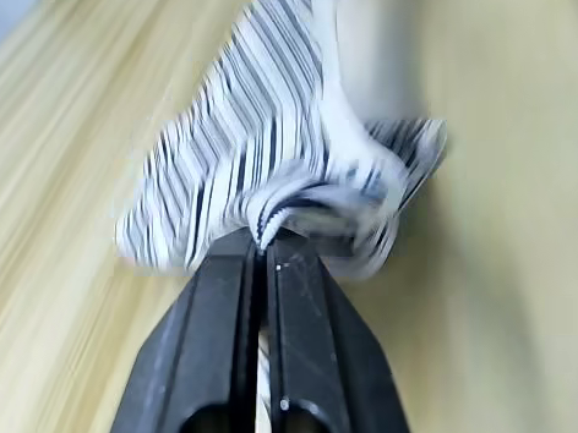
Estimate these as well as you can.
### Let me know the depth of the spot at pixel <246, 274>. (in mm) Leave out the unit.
71

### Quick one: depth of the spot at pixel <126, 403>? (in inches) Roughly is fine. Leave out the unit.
2

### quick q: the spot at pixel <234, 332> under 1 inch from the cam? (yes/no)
No

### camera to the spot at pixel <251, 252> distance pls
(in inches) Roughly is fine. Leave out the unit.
3

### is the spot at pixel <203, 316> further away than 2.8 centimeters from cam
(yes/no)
Yes

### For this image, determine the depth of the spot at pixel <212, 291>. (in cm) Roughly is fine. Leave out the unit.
7

